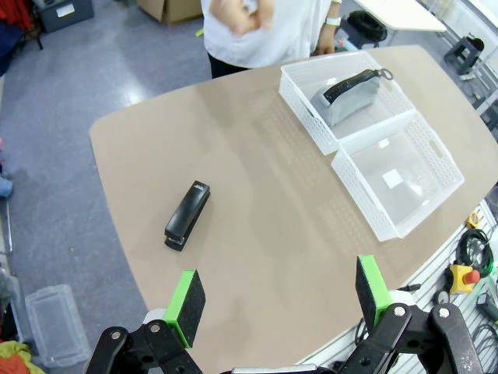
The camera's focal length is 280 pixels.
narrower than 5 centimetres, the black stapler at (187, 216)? yes
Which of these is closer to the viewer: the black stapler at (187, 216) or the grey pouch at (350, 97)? Out of the black stapler at (187, 216) and the grey pouch at (350, 97), closest to the camera is the black stapler.
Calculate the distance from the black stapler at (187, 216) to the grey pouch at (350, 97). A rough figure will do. A string stretched from the black stapler at (187, 216) to the grey pouch at (350, 97) would measure 45 centimetres.
